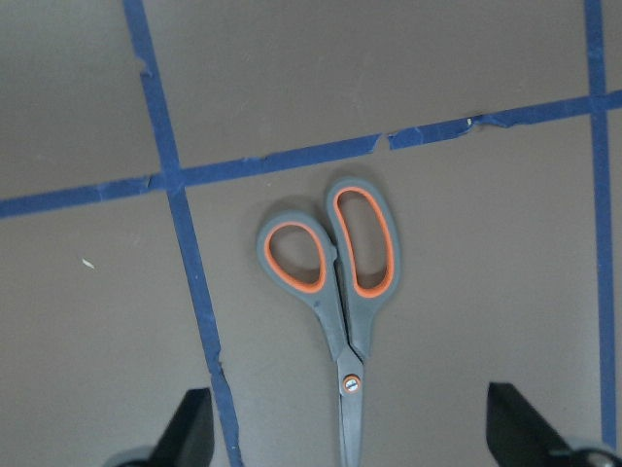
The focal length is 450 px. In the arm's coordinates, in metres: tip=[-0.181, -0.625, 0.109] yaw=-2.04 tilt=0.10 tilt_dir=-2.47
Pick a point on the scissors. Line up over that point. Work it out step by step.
Scissors: at (335, 291)
Going straight down, the gripper lands at: (318, 309)
Offset right in the image ≈ 0.009 m
Offset up in the image ≈ 0.010 m
Image right, in the arm's axes = (cos(yaw), sin(yaw)) = (cos(-2.04), sin(-2.04)) = (-0.452, -0.892)
Image up, in the arm's axes = (-sin(yaw), cos(yaw)) = (0.892, -0.452)
Move = offset right · image right + offset up · image up = 0.009 · (-0.452, -0.892) + 0.010 · (0.892, -0.452) = (0.005, -0.013) m
Target = tip + move = (-0.181, -0.625) + (0.005, -0.013) = (-0.176, -0.638) m
Length of the move = √(0.005² + (-0.013)²) = 0.014 m
Lined up already (within 0.02 m)? 0.014 < 0.02, so yes
